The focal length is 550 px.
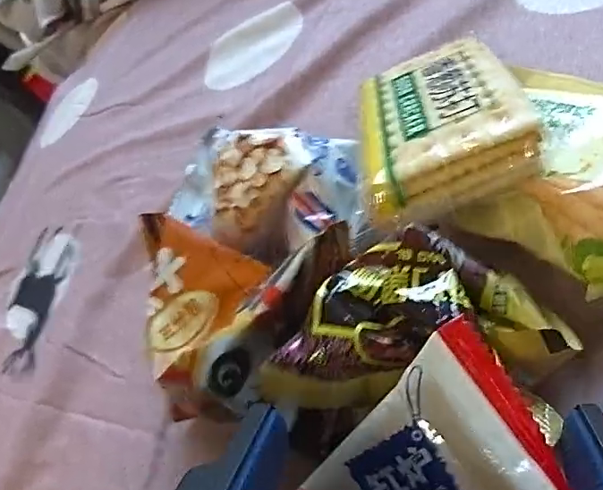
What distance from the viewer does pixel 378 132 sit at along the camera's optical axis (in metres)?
0.178

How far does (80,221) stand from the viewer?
0.329m

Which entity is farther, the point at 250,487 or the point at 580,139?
the point at 580,139

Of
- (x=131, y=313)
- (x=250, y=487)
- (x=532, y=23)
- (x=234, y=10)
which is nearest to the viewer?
(x=250, y=487)

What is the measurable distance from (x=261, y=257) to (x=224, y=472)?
11.3 centimetres

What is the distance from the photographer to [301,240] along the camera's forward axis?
19.1 cm

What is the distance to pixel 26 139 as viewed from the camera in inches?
58.18

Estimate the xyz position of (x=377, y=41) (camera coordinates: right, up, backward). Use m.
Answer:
(0.035, 0.102, -0.263)

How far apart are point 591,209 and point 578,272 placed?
1.8 centimetres

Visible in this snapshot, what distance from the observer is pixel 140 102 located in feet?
1.207

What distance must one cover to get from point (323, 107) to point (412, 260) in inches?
5.75

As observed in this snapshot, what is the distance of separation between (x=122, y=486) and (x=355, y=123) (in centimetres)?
18.6

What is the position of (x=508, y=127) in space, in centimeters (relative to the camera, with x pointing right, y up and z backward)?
(5.5, 3.3, -14.1)

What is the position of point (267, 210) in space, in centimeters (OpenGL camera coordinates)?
(-1.2, 1.2, -19.5)

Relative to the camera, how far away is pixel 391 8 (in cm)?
27.2

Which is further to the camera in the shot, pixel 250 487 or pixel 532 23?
pixel 532 23

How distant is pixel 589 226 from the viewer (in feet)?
0.430

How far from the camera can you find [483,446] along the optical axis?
0.100 m

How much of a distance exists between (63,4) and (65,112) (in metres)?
0.200

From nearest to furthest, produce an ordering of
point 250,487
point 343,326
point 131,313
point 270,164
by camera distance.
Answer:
point 250,487
point 343,326
point 270,164
point 131,313

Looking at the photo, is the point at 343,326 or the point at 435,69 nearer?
the point at 343,326

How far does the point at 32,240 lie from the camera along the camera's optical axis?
35.5 centimetres

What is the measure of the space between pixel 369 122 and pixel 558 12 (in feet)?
0.367
